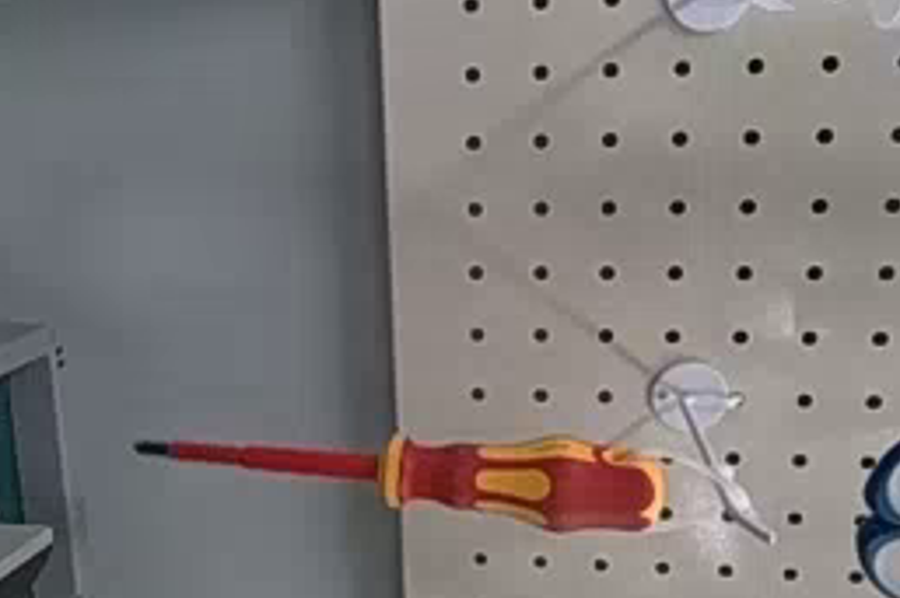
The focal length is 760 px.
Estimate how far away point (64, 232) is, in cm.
39.8
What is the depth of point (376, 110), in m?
0.360
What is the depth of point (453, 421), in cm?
35.8
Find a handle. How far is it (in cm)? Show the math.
Position in the image: (569, 484)
Opposite edges: (383, 484), (663, 484)
Apparent size = 663 - 383 = 280 px
Actual size ≈ 9.7 cm
Depth = focal length × actual size / apparent size = 760 × 9.7 / 280 = 26.3 cm
